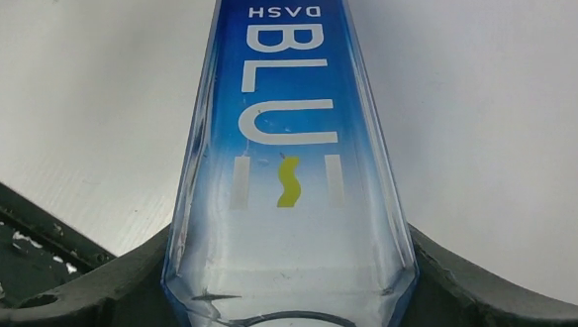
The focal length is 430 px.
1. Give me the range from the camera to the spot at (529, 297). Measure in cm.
about 7.6 centimeters
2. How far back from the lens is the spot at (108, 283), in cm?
about 8.4 centimeters
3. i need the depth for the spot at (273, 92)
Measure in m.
about 0.141 meters
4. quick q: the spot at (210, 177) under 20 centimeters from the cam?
yes
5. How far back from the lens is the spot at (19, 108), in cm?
about 33.5 centimeters
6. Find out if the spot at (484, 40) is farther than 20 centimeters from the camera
yes
